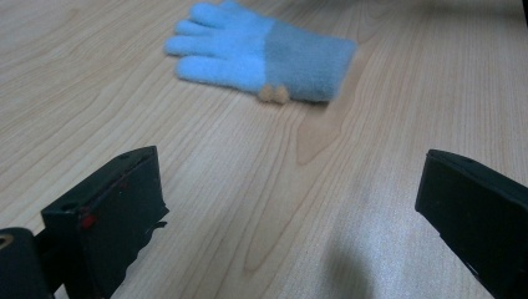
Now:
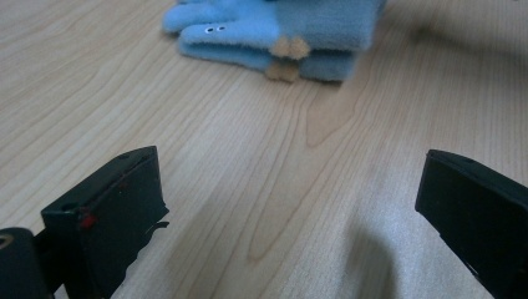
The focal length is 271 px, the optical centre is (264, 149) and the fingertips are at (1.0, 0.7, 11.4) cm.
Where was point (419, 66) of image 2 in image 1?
[399, 89]
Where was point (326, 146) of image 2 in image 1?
[315, 164]
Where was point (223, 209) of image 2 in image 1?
[220, 224]
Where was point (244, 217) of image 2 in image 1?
[240, 231]
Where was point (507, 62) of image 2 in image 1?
[478, 85]
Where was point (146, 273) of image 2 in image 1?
[148, 286]
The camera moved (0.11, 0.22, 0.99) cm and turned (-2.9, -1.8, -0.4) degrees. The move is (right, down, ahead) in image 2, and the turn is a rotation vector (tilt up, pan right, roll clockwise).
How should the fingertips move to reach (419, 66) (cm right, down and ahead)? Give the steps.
In image 1: (399, 89)
Lens distortion: small
With the camera's turn undone = (399, 89) rotated by (2.9, 1.8, 0.4) degrees = (412, 74)
Shift in y = 74 - 66 = 8 px, too small to triangulate
Depth: about 16.7 cm
Right of the camera = (x - centre x) * depth / focal length = (419 - 264) * 16.7 / 271 = 9.6 cm
Down from the camera = (y - centre y) * depth / focal length = (66 - 149) * 16.7 / 271 = -5.1 cm
From the fingertips = (right, down, depth) - fingertips = (9.6, -5.1, 16.7) - (1.0, 0.7, 11.4) = (8.6, -5.8, 5.3) cm
Would closing now pinch that exact spot? no
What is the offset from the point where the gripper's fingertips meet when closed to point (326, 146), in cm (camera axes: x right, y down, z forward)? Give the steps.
In image 1: (315, 164)
Lens distortion: small
With the camera's turn undone = (315, 164) rotated by (2.9, 1.8, 0.4) degrees = (324, 151)
Shift in y = 151 - 146 = 5 px, too small to triangulate
Depth: about 13.1 cm
Right of the camera = (x - centre x) * depth / focal length = (326 - 264) * 13.1 / 271 = 3.0 cm
Down from the camera = (y - centre y) * depth / focal length = (146 - 149) * 13.1 / 271 = -0.1 cm
From the fingertips = (right, down, depth) - fingertips = (3.0, -0.1, 13.1) - (1.0, 0.7, 11.4) = (2.0, -0.8, 1.7) cm
Would closing now pinch that exact spot? no
